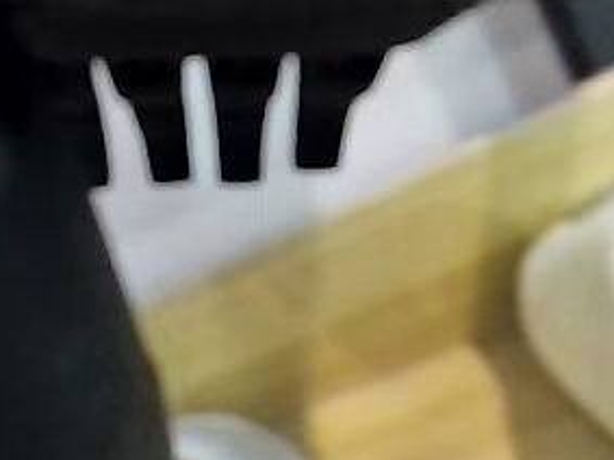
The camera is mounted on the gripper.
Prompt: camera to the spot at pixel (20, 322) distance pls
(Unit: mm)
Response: around 65 millimetres

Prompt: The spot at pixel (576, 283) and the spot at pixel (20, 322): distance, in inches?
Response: around 6.4 inches

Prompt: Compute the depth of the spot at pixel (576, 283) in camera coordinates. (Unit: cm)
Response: around 19.2 centimetres

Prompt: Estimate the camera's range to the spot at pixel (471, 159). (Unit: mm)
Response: around 226 millimetres

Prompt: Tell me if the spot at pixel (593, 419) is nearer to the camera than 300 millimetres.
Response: yes

